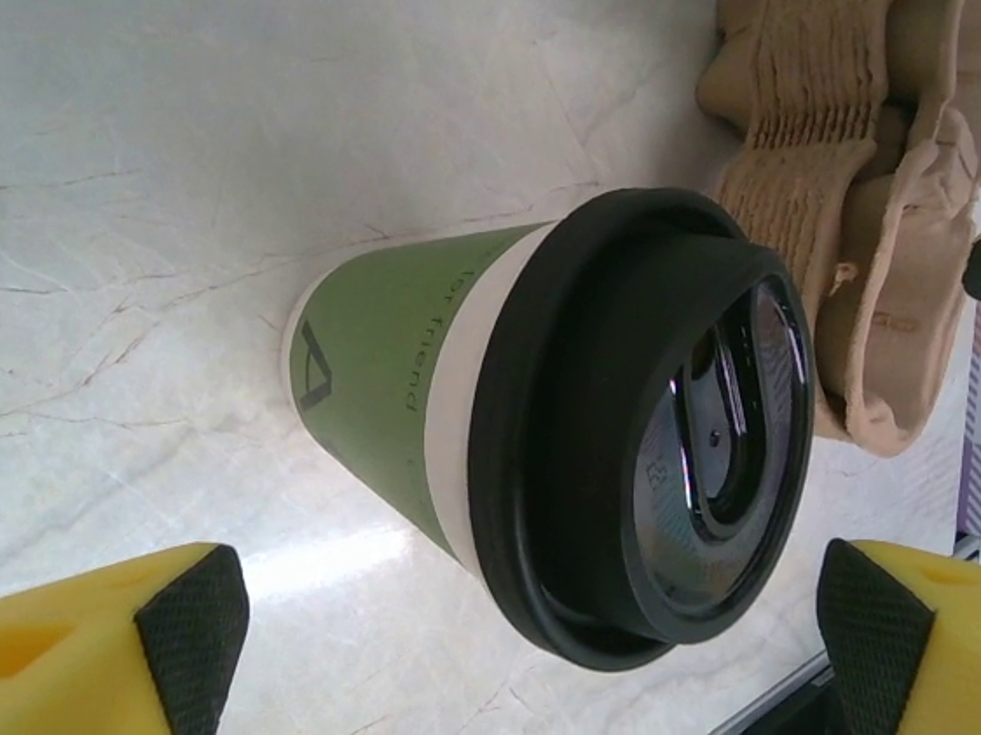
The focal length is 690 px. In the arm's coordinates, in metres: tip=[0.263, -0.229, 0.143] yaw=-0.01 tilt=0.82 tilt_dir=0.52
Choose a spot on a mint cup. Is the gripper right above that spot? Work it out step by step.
Mint cup: at (573, 395)
Spot straight below the gripper: (482, 554)
Error right in the image: about 0.010 m
Error up in the image: about 0.023 m
Image right, in the arm's axes = (cos(yaw), sin(yaw)) = (cos(-0.01), sin(-0.01)) = (1.000, -0.010)
Image up, in the arm's axes = (-sin(yaw), cos(yaw)) = (0.010, 1.000)
Move = error right * image right + error up * image up = 0.010 * (1.000, -0.010) + 0.023 * (0.010, 1.000) = (0.010, 0.023) m
Target = tip + move = (0.263, -0.229) + (0.010, 0.023) = (0.273, -0.206) m
Length of the move = sqrt(0.010^2 + 0.023^2) = 0.025 m
Lined up (within 0.02 m)? 0.025 >= 0.02, so no
